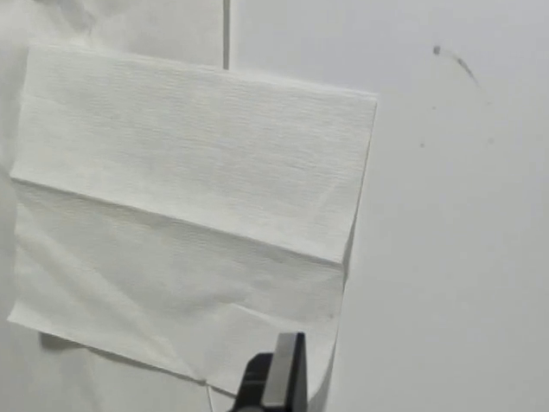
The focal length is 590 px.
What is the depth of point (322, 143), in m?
0.259
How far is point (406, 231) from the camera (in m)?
0.252
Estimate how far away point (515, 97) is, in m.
0.223
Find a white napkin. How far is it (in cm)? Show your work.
Pixel: (188, 172)
Opposite edges: (154, 365), (204, 68)
Apparent size = √((204 - 154)² + (365 - 68)²) = 301 px
Physical size ≈ 15.8 cm
Depth = focal length × physical size / apparent size = 590 × 15.8 / 301 = 31.0 cm
